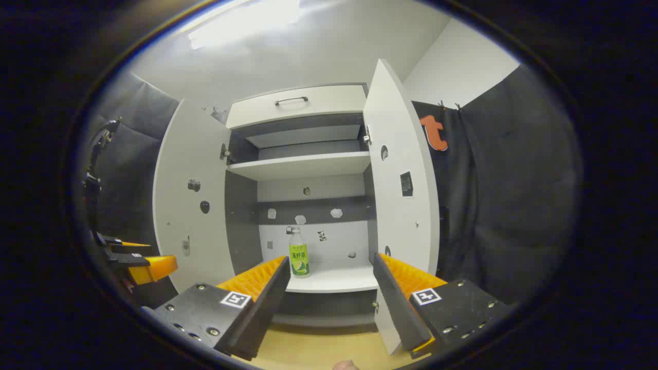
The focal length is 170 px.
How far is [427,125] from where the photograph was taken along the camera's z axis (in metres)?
0.85

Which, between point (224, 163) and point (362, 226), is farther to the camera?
point (362, 226)

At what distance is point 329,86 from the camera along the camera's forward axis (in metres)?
0.51

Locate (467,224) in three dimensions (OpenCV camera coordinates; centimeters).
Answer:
(88.6, 25.9, 76.4)

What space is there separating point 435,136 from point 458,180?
0.34m

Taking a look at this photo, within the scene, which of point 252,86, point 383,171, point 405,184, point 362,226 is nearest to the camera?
point 405,184

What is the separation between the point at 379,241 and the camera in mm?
432

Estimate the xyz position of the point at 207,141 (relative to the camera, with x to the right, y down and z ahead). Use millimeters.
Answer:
(-347, -154, 354)

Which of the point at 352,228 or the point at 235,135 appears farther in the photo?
the point at 352,228

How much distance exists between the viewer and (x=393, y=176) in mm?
310

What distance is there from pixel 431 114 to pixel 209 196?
129.3 centimetres

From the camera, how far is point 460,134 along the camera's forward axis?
0.84m

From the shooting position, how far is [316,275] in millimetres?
570

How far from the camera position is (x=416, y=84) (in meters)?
1.37

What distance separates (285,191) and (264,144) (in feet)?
0.89

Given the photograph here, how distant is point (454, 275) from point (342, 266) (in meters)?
0.83

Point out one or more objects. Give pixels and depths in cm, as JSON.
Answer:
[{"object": "shelf", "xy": [334, 280], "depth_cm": 51.7}, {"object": "bottle", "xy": [298, 253], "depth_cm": 55.6}]

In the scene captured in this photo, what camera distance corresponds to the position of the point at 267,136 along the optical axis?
2.055 ft
